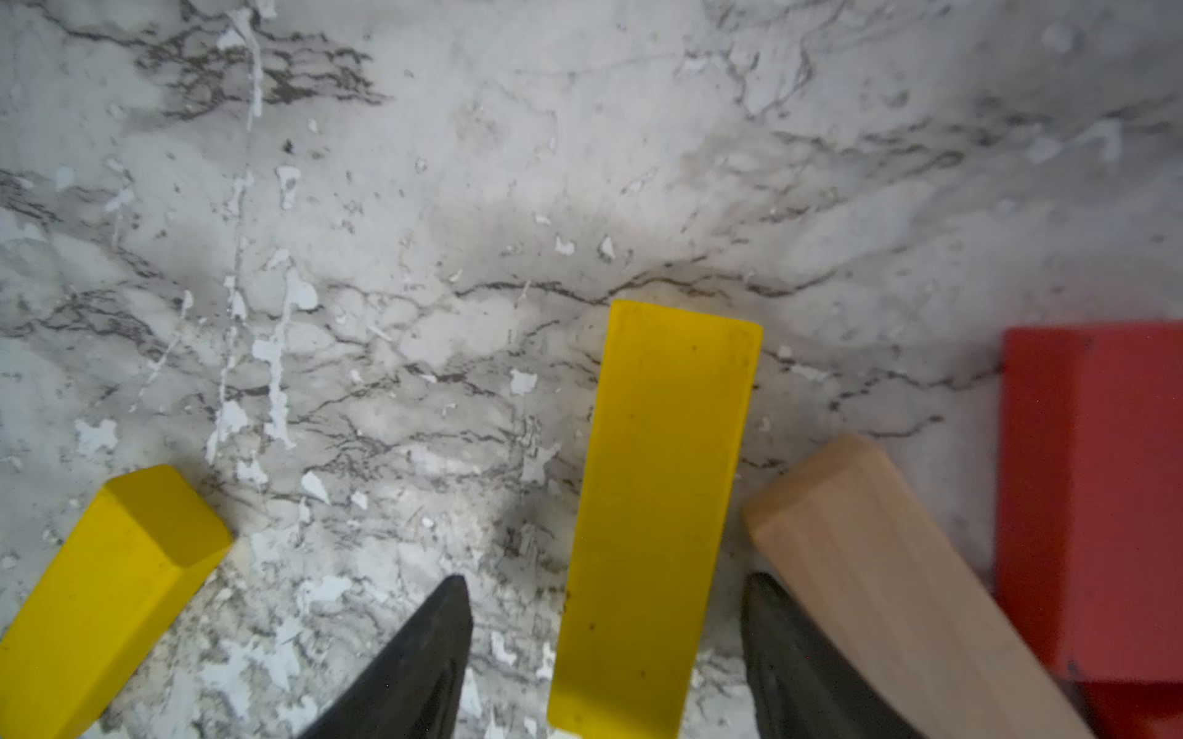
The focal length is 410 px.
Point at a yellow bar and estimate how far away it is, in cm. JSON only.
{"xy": [679, 360], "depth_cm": 7.9}
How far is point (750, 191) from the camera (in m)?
0.089
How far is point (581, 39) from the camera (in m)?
0.091
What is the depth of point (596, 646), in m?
0.088
